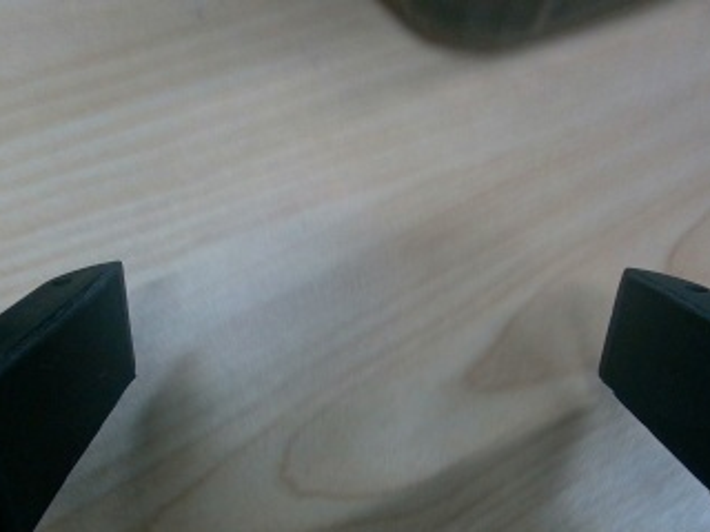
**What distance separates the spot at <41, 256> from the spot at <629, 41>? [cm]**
18.0 centimetres

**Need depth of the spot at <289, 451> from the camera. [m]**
0.097 metres

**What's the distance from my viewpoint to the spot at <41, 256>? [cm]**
11.3 centimetres

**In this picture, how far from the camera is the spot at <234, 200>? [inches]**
4.8 inches

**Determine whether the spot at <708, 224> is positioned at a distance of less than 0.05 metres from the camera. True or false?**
false

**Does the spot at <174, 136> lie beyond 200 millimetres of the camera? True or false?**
false

